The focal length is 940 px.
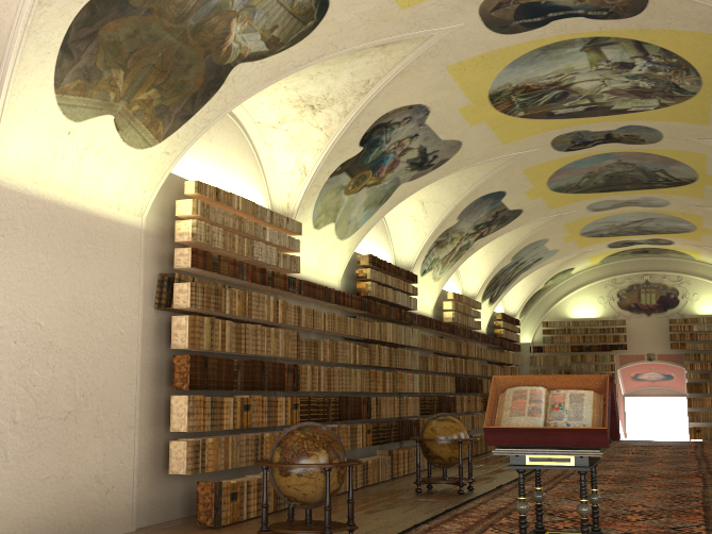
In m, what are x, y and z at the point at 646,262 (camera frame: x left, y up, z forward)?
(-12.12, 0.21, 39.69)

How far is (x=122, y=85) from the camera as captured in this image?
11367mm

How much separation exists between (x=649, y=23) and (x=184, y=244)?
25.8 feet

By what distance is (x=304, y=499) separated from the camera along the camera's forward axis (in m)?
11.0

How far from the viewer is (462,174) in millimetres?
22517

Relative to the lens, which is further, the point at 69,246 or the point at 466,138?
the point at 466,138

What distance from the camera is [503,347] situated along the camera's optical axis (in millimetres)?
35295

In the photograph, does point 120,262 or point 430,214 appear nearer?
point 120,262

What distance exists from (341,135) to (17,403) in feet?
26.0

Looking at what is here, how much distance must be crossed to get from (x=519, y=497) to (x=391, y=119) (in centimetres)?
869

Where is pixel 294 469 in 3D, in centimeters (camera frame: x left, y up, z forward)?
(71, -233, 1089)

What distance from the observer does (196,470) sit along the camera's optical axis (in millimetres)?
12946

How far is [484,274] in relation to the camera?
1243 inches

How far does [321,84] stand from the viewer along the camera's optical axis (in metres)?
15.5

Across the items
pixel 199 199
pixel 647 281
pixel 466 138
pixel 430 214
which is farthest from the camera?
pixel 647 281

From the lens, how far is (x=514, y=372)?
37137 mm

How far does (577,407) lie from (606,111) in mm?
10929

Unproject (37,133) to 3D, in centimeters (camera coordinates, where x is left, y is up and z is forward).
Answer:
(360, 151, 1057)

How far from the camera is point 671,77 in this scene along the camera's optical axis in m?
16.9

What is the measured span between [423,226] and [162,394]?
11.9 meters

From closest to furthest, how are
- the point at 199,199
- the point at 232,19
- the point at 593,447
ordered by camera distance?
the point at 593,447 → the point at 232,19 → the point at 199,199

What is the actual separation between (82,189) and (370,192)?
855cm

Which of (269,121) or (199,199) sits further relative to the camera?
(269,121)
